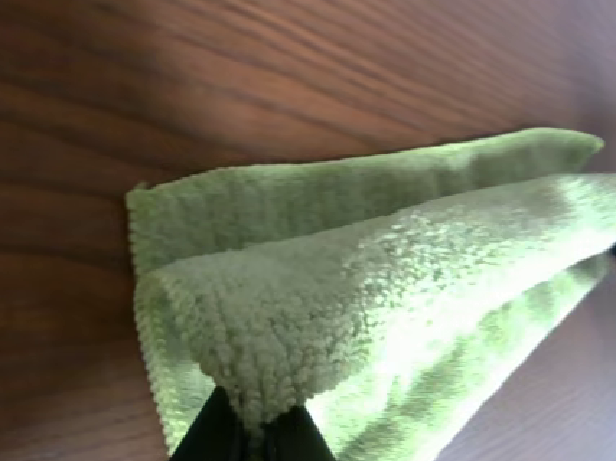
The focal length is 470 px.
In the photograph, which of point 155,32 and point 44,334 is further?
point 155,32

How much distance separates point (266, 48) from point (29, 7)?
2.70 inches

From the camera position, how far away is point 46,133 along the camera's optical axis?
0.097 m

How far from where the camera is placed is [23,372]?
9.2cm

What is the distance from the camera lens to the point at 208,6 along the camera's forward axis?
5.07 inches

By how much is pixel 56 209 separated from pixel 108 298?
2.4 centimetres

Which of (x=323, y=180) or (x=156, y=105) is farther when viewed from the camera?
(x=323, y=180)

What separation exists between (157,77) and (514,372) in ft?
0.796

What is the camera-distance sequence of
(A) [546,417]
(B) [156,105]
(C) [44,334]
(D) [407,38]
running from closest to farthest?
(C) [44,334] → (B) [156,105] → (D) [407,38] → (A) [546,417]

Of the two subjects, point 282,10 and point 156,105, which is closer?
point 156,105

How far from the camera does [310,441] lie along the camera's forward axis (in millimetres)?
66

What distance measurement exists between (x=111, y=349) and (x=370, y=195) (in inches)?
4.12

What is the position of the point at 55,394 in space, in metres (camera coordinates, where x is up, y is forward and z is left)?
(-0.036, 0.097, 0.055)

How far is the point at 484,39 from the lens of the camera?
0.254m

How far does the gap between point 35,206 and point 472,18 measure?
23.0 cm

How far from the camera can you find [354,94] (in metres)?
0.174

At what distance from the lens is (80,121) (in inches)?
4.01

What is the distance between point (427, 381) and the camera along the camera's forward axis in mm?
193

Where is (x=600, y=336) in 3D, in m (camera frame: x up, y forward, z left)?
(-0.081, 0.384, -0.222)

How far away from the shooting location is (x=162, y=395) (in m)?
0.112

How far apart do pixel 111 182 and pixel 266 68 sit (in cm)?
6.3

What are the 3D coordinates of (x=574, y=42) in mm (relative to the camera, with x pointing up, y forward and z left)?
(136, 359, -190)

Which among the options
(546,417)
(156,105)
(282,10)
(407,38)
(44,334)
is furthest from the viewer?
(546,417)
